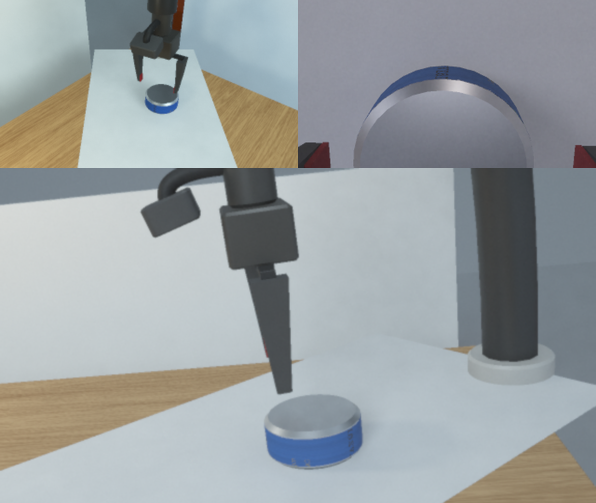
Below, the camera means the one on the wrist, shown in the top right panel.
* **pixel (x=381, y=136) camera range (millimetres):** 183
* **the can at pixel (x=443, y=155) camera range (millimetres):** 185
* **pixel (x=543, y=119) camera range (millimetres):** 217
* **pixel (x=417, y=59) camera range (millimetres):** 209
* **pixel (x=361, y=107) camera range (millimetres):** 217
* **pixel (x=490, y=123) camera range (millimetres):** 181
